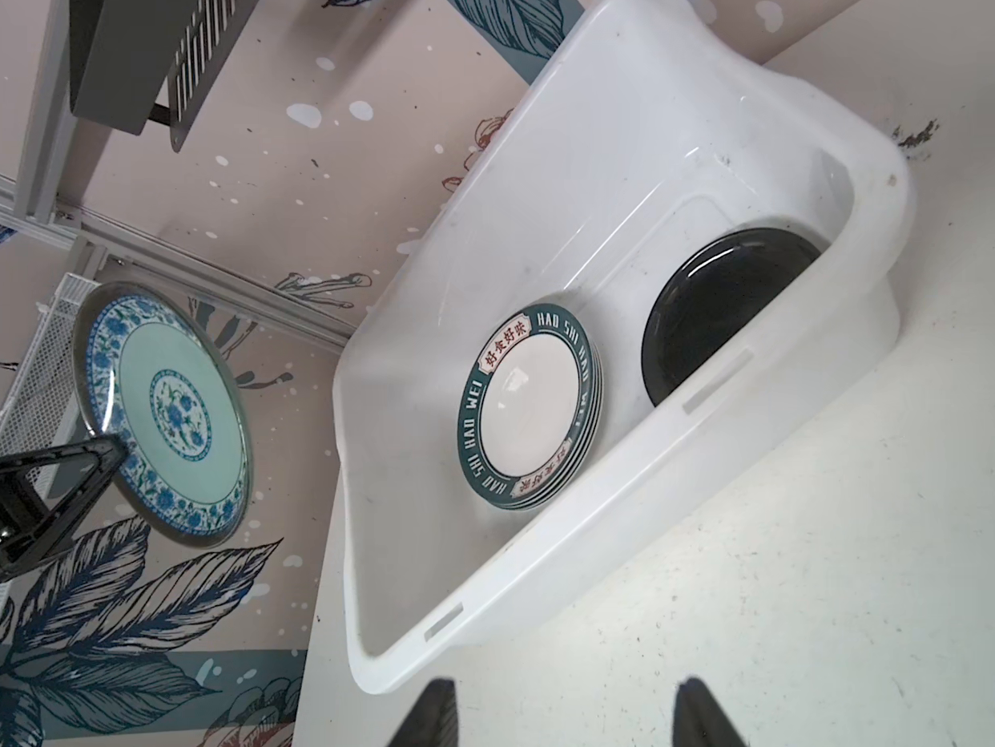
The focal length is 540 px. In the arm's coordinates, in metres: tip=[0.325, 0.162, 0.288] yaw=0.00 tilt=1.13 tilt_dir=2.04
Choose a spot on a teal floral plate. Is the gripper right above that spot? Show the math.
Teal floral plate: pixel (152, 378)
Spot straight below the gripper: (937, 691)
Gap right in the picture ~ -0.307 m
Gap up in the picture ~ 0.162 m
Picture right, in the arm's axes = (cos(yaw), sin(yaw)) = (cos(0.00), sin(0.00)) = (1.000, 0.000)
Picture up, in the arm's axes = (-sin(yaw), cos(yaw)) = (0.000, 1.000)
Move = gap right * picture right + gap up * picture up = -0.307 * (1.000, 0.000) + 0.162 * (0.000, 1.000) = (-0.307, 0.162) m
Target = tip + move = (0.325, 0.162) + (-0.307, 0.162) = (0.018, 0.324) m
Distance to move = sqrt((-0.307)**2 + 0.162**2) = 0.347 m
Lined up (within 0.02 m)? 0.347 >= 0.02, so no
